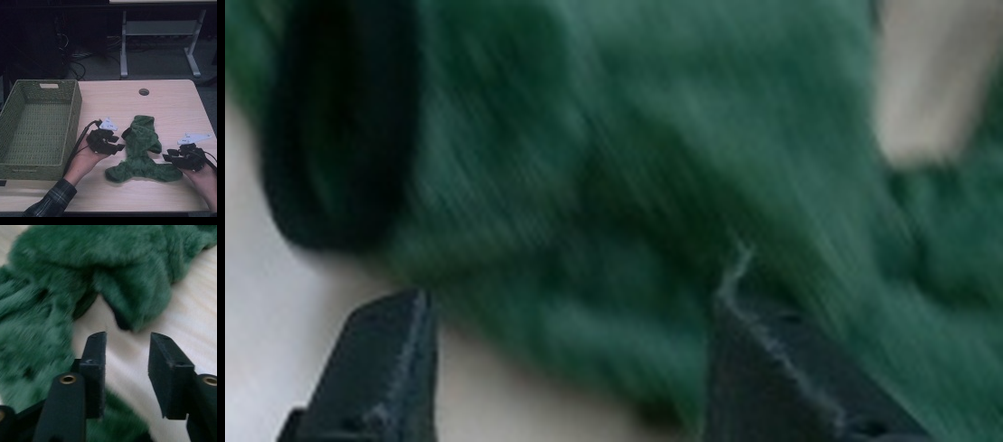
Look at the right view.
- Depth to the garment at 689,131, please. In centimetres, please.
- about 16.0 centimetres
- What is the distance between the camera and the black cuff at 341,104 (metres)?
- about 0.165 metres
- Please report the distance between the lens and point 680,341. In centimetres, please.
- about 17.2 centimetres
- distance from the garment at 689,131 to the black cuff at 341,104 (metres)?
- about 0.067 metres
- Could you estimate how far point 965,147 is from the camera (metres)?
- about 0.229 metres
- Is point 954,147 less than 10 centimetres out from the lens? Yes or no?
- no
